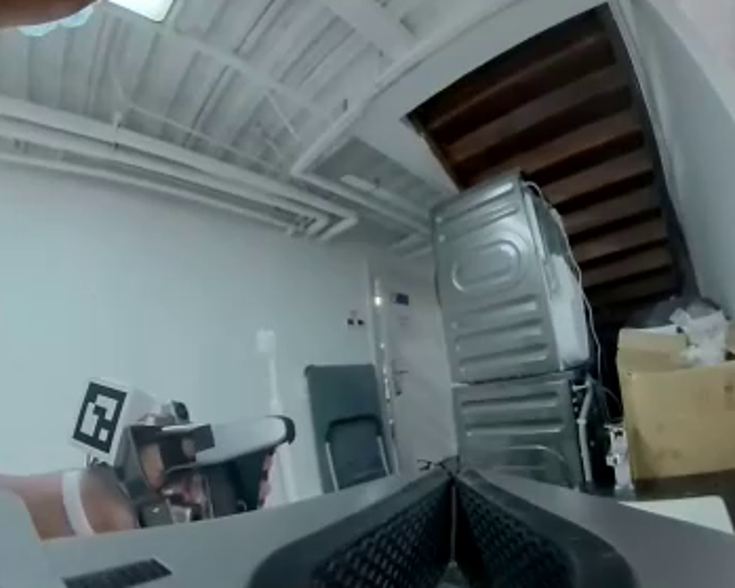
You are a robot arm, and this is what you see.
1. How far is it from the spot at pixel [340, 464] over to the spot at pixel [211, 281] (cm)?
151.8 cm
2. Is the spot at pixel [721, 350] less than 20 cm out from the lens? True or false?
False
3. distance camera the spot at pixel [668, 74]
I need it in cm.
90.0 cm
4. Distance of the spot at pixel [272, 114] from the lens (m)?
1.990 m
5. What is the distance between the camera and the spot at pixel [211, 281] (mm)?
2225 mm
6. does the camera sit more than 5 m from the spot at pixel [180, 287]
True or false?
False
